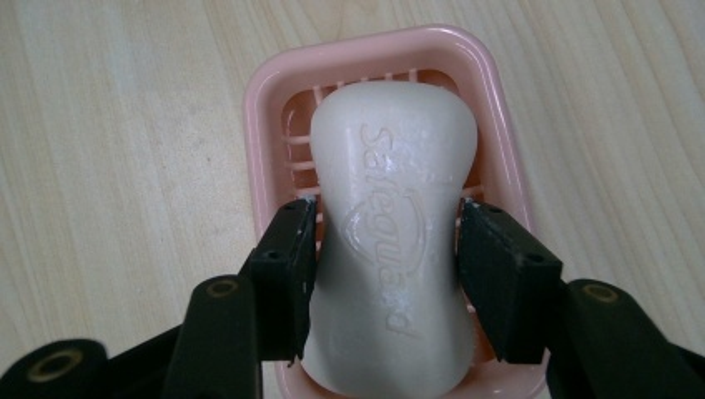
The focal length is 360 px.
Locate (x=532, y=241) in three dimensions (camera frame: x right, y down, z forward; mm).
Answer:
(36, 9, 72)

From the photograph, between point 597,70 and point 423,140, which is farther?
point 597,70

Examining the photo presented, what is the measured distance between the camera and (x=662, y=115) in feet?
0.468

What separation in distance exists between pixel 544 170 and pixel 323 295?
0.347 ft

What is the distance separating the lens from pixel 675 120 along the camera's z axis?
142 millimetres

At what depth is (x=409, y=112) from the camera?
8.4 cm

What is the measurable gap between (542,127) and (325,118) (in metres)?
0.101

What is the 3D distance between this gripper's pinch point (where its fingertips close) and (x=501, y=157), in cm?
4.5

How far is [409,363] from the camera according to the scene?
0.264 feet

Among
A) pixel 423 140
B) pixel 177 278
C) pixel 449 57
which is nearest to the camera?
pixel 423 140

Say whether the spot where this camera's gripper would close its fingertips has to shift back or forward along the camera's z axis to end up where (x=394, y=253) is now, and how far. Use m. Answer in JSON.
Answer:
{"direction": "back", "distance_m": 0.029}

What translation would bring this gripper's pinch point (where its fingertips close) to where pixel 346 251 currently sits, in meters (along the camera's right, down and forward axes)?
(-0.010, 0.006, -0.028)

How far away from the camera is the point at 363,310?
0.272 ft

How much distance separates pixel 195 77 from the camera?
0.155 m

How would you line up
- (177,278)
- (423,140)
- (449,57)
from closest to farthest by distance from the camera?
(423,140), (449,57), (177,278)

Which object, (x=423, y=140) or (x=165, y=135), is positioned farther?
(x=165, y=135)

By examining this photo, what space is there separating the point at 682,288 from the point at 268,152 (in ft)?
0.525

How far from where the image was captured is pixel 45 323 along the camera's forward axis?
14.6 centimetres

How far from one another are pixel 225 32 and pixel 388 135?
0.113 metres

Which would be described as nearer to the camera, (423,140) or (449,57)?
(423,140)

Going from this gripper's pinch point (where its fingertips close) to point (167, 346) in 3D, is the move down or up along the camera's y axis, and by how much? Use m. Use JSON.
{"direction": "down", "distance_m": 0.020}

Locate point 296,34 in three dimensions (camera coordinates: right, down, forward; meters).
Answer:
(-0.024, -0.071, 0.155)

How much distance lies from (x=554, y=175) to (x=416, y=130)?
0.088m

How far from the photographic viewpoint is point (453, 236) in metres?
0.089

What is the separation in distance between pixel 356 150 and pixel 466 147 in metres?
0.027

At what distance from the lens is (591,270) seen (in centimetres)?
13.7

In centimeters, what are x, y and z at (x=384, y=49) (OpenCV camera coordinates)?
(1.1, -5.0, 12.0)
